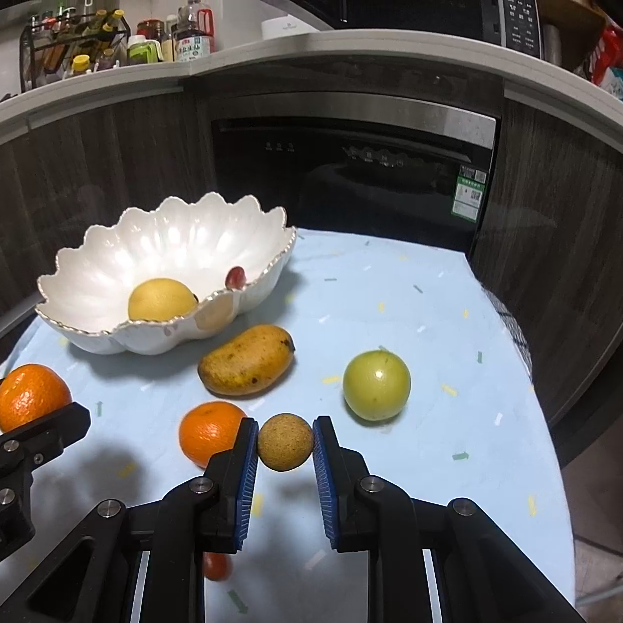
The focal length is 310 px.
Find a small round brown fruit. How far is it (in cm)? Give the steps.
Position in the image: (284, 437)
Edges: (285, 413), (285, 470)
Size in pixels = 470 - 413 = 57 px
Real size ≈ 2.2 cm
Distance from the camera = focal length * real size / size in pixels = 310 * 2.2 / 57 = 12.0 cm
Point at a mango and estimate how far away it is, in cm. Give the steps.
Position in the image: (253, 360)
Edges: (208, 388), (291, 337)
Size in pixels = sqrt((291 - 208)^2 + (388 - 337)^2) = 97 px
Real size ≈ 7.3 cm
Distance from the camera = focal length * real size / size in pixels = 310 * 7.3 / 97 = 23.3 cm
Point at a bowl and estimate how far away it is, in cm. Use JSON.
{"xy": [192, 245], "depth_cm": 38.5}
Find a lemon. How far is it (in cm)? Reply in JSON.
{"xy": [159, 299], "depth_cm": 23.6}
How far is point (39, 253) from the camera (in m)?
0.434
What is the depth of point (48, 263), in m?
0.462
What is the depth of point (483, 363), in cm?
23.9
